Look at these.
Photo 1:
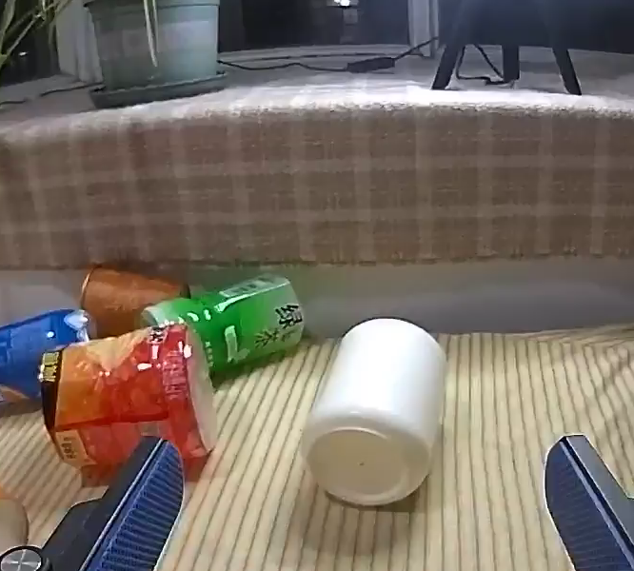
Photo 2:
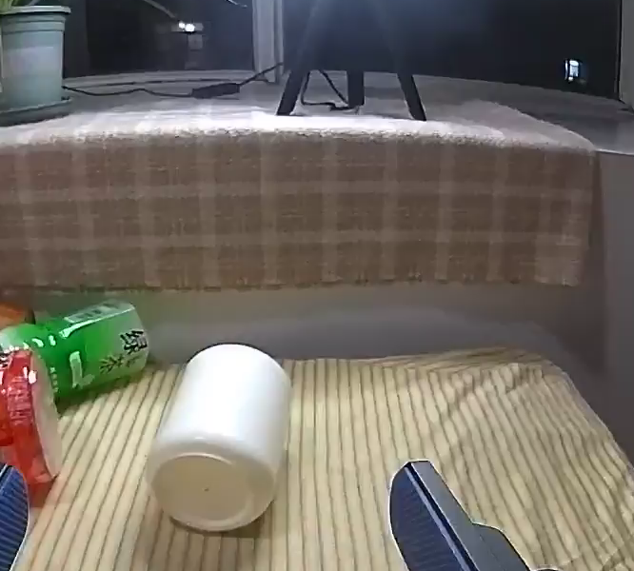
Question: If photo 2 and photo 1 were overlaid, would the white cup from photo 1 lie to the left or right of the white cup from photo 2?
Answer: Right

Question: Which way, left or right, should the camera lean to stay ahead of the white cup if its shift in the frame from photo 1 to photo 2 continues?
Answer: Left

